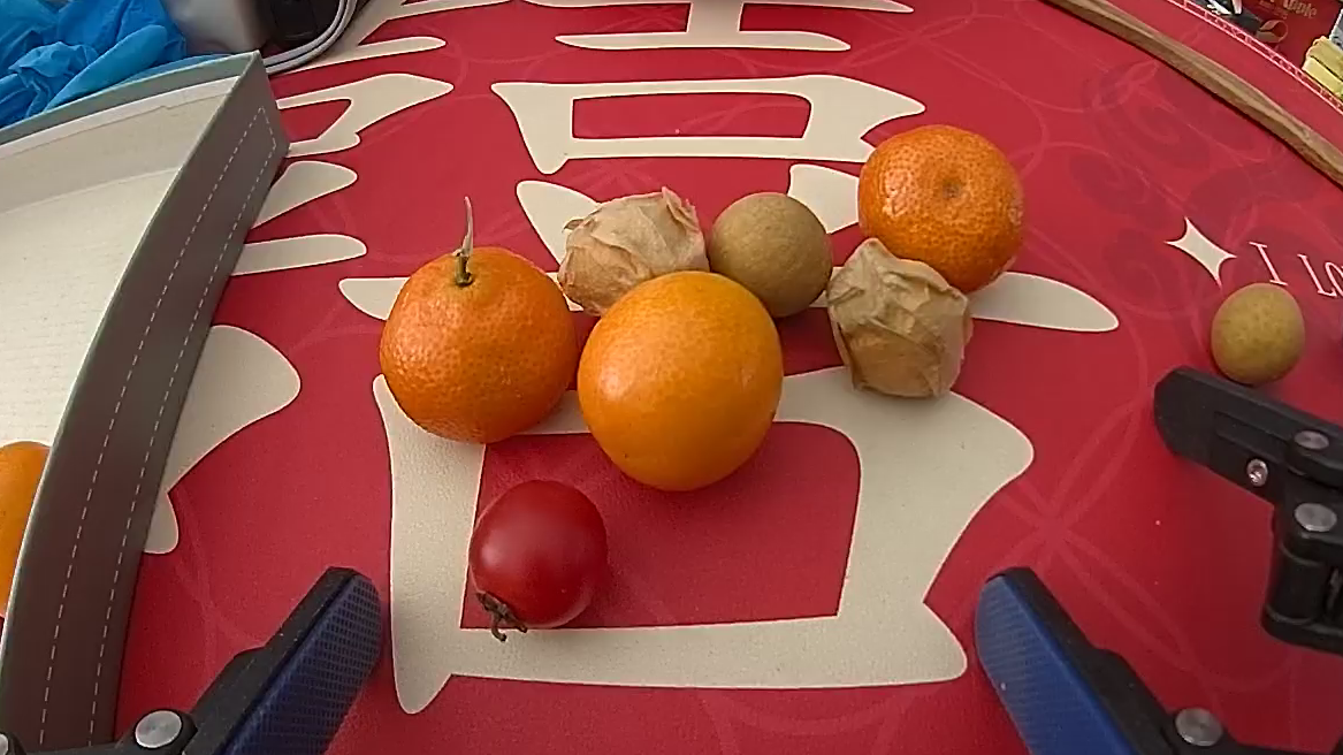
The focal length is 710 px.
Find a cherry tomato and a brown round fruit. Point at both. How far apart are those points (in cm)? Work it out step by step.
Cherry tomato: pixel (536, 543), depth ≈ 10.2 cm
Brown round fruit: pixel (767, 242), depth ≈ 13.1 cm
Offset across the image ≈ 6.3 cm
Depth offset = 13.1 - 10.2 = 2.9 cm
Total distance = √(offset across the image² + depth offset²) = √(6.3² + 2.9²) = 6.9 cm
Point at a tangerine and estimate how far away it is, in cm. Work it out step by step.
Location: (684, 366)
Edges: (607, 455), (760, 302)
Apparent span = √((760 - 607)² + (455 - 302)²) = 216 px
Real span ≈ 3.5 cm
Distance = focal length × real span / apparent span = 710 × 3.5 / 216 = 11.5 cm
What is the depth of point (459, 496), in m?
0.125
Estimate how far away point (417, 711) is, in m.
0.101
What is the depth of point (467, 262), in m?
0.114
